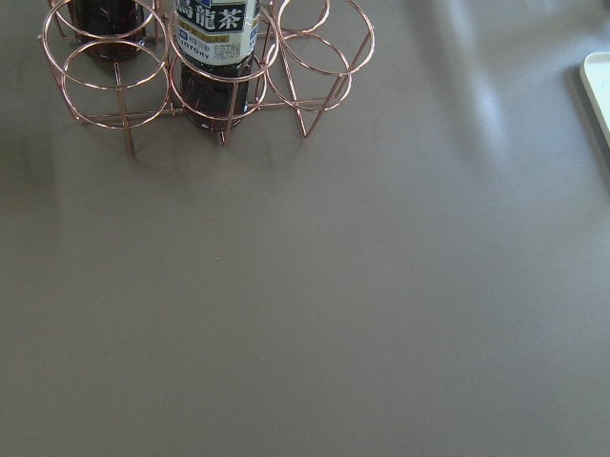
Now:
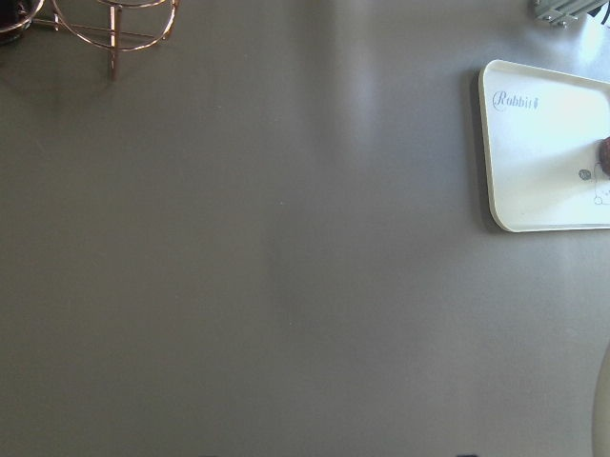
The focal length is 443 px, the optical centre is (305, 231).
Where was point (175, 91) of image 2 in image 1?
[348, 136]
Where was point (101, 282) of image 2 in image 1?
[331, 294]
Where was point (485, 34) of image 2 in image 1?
[574, 35]
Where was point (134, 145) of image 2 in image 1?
[329, 183]
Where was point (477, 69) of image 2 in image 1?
[577, 65]
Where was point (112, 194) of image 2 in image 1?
[323, 224]
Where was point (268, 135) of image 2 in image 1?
[423, 156]
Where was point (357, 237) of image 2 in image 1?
[515, 227]
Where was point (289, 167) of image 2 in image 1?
[445, 178]
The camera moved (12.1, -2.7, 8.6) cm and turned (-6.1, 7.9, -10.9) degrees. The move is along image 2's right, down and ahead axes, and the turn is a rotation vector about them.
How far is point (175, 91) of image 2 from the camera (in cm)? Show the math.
Match in image 1: (348, 136)
Lens distortion: small
With the camera's turn undone = (348, 136) rotated by (6.1, -7.9, 10.9) degrees = (310, 91)
Parallax in x = 310 - 175 = 135 px
Pixels from centre = 310 - 305 = 5 px
Depth = (focal length × move right - pixels from centre × move ahead) / parallax = (443 × 12.1 - 5 × 8.6) / 135 = (5360.3 - 43) / 135 = 5317.3 / 135 = 39.4 cm
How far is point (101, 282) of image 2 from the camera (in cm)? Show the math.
Match in image 1: (331, 294)
Lens distortion: small
With the camera's turn undone = (331, 294) rotated by (6.1, -7.9, 10.9) degrees = (262, 245)
Parallax in x = 262 - 101 = 161 px
Pixels from centre = 262 - 305 = -43 px
Depth = (focal length × move right - pixels from centre × move ahead) / parallax = (443 × 12.1 - (-43) × 8.6) / 161 = (5360.3 - (-369.8)) / 161 = 5730.1 / 161 = 35.6 cm
